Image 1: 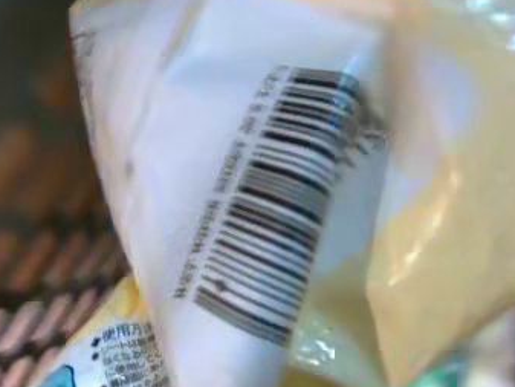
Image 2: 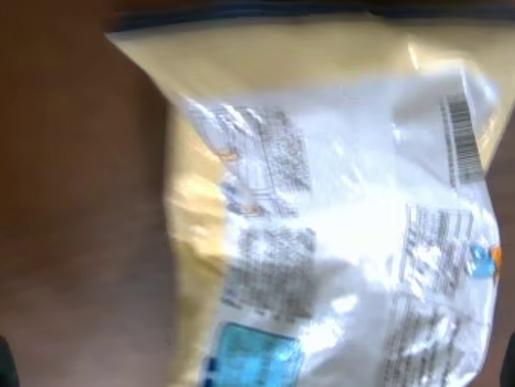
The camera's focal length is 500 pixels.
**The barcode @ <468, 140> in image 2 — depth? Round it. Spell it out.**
fifteen centimetres

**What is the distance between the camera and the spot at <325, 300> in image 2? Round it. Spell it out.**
eighteen centimetres

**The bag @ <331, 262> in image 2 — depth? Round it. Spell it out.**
eighteen centimetres

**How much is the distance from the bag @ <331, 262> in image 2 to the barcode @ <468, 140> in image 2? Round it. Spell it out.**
six centimetres

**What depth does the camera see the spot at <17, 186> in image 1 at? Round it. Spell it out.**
fifteen centimetres

